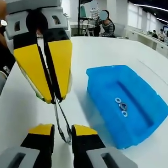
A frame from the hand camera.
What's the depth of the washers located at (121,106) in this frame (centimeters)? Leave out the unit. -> 18.9
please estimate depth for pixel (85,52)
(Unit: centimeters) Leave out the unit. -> 42.5
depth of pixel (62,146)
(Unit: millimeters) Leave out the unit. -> 121
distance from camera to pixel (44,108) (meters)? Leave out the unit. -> 0.170
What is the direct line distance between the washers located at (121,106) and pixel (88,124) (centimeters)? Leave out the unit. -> 7.9
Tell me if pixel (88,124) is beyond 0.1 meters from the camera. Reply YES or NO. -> YES
